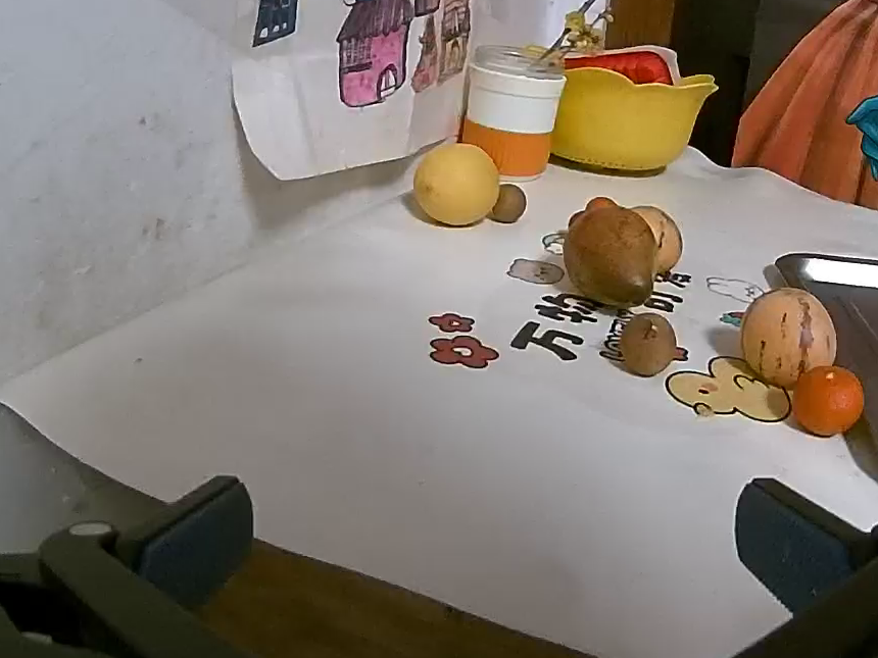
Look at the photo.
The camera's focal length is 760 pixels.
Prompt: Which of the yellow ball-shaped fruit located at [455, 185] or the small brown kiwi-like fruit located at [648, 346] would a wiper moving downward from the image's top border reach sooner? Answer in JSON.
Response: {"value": "the yellow ball-shaped fruit"}

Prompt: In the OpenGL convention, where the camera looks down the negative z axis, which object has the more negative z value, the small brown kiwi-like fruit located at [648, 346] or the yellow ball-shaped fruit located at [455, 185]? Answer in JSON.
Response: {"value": "the yellow ball-shaped fruit"}

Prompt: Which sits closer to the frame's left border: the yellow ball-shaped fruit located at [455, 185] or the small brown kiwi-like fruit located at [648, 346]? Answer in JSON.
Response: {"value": "the yellow ball-shaped fruit"}

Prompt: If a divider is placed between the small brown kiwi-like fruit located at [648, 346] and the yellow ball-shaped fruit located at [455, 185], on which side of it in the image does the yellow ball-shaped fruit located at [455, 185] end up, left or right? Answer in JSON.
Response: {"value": "left"}

